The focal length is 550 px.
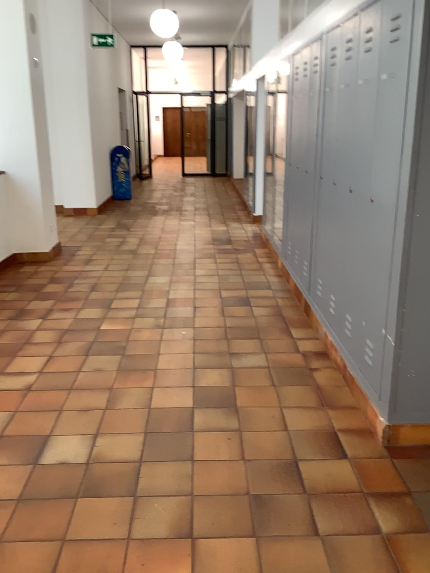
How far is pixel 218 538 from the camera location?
2174 mm

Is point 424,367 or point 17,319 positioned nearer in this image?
point 424,367

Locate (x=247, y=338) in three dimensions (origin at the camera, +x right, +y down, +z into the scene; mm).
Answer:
(240, 384, 4131)

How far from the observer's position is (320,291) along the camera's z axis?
414 centimetres

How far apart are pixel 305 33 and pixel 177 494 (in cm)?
377

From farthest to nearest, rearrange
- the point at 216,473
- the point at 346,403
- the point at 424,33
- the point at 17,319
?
the point at 17,319 > the point at 346,403 > the point at 216,473 > the point at 424,33

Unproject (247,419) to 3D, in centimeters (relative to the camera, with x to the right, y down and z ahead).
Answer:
(18, 72, 303)

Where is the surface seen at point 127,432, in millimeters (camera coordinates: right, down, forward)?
(-455, 757, 2897)

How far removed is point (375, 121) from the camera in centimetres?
283

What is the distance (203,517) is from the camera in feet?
7.49

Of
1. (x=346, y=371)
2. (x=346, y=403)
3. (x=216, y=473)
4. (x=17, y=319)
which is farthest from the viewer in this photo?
(x=17, y=319)

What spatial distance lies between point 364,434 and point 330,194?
1.65 m

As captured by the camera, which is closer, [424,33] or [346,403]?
[424,33]

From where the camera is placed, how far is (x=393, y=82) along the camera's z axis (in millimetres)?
2570

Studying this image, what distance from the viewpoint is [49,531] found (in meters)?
2.21

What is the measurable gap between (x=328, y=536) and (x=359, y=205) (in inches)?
68.9

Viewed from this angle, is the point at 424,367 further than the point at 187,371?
No

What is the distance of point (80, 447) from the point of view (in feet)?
9.04

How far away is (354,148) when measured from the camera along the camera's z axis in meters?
3.20

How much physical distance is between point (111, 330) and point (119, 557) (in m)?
2.33

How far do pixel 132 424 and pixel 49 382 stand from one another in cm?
76

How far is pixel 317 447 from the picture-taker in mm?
2765

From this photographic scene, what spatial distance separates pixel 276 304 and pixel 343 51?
219 centimetres
